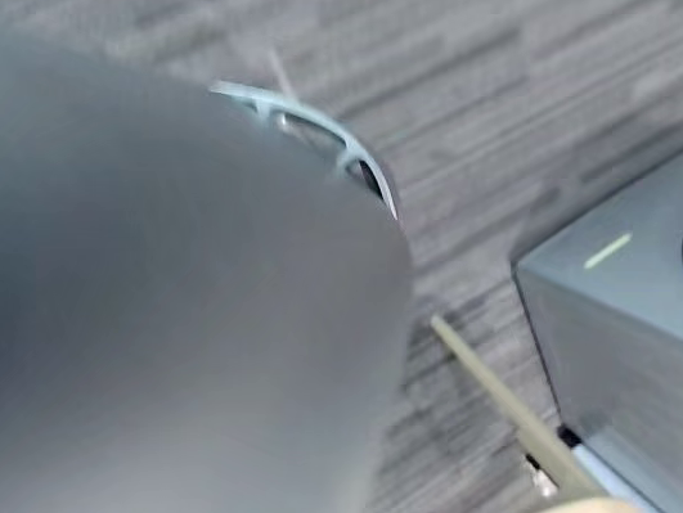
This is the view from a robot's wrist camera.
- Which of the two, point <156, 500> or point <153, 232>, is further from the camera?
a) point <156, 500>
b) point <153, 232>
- b) point <153, 232>
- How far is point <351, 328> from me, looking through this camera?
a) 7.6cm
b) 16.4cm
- b) 16.4cm
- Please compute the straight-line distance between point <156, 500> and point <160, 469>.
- 0.6cm.
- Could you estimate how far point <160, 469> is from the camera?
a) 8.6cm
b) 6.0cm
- a) 8.6cm
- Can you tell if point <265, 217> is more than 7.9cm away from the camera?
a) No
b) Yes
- b) Yes
